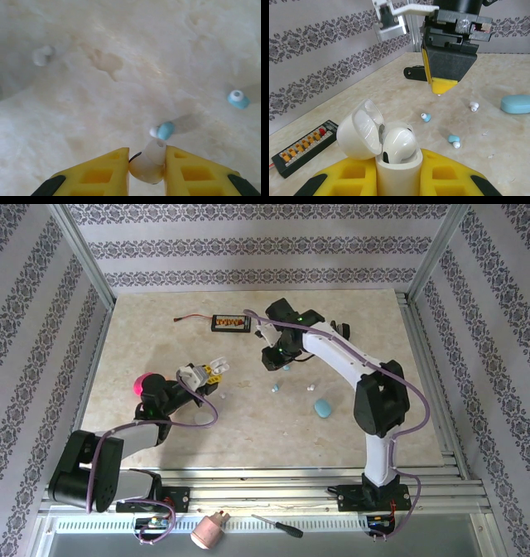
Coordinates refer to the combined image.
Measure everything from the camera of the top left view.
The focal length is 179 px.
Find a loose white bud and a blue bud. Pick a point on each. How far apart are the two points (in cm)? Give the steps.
Loose white bud: pixel (43, 55), depth ~ 21.7 cm
Blue bud: pixel (164, 130), depth ~ 19.8 cm
Gap across the image ~ 17.0 cm
Depth gap = 21.7 - 19.8 = 1.9 cm
Distance = sqrt(gap across the image**2 + depth gap**2) = sqrt(17.0**2 + 1.9**2) = 17.1 cm
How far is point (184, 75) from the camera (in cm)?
20.1
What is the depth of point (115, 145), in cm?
22.3
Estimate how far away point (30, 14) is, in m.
0.223
